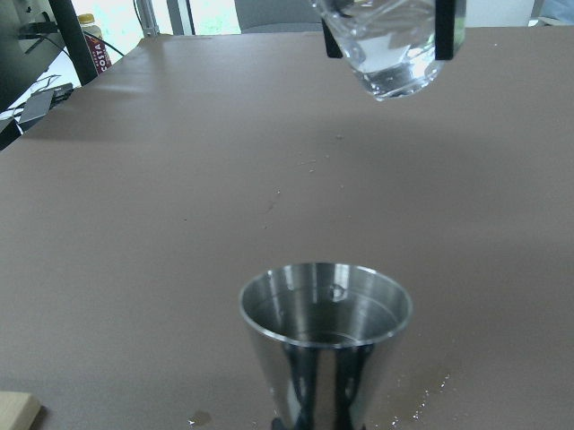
Query: From the camera's point of view, which is nearer: the point at (552, 318) or the point at (506, 43)?
Result: The point at (552, 318)
Query: From the camera's point of view, which is nearer: the point at (570, 398) or the point at (356, 226)?
Result: The point at (570, 398)
Query: How far would I have to move to get from the point at (356, 226) to the point at (213, 319) in a straight line (inches)?
Result: 7.2 inches
Query: what is distance of the point at (213, 319) to the camera
(Unit: inches)
Result: 14.3 inches
Query: Depth of the point at (410, 339) from the viewer (inches)?
Result: 13.2 inches
Query: At what distance from the camera does the point at (200, 296) appear (inches)?
Result: 15.1 inches
Query: What's the length of the vector from the point at (552, 318) to the point at (410, 339) (inches)?
Result: 4.8 inches
